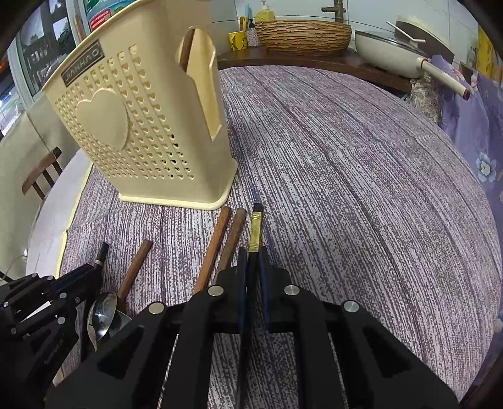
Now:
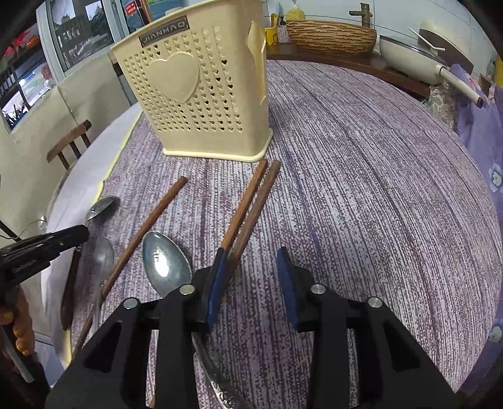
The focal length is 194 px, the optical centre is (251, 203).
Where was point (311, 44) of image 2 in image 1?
[281, 46]
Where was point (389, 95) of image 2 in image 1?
[371, 97]
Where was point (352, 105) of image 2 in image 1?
[331, 115]
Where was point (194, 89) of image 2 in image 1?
[128, 133]
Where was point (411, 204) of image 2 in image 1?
[407, 244]
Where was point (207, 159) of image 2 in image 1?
[163, 208]
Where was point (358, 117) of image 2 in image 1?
[339, 131]
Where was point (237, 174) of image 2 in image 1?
[196, 229]
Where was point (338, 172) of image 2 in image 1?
[319, 215]
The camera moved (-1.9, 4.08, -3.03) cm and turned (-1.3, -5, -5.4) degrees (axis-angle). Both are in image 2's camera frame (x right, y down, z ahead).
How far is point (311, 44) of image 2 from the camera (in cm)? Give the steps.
Match in image 1: (281, 46)
Lens distortion: too large to triangulate
Depth ≈ 50.7 cm
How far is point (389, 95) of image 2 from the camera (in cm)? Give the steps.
Match in image 1: (371, 97)
Lens distortion: too large to triangulate
Depth ≈ 27.5 cm
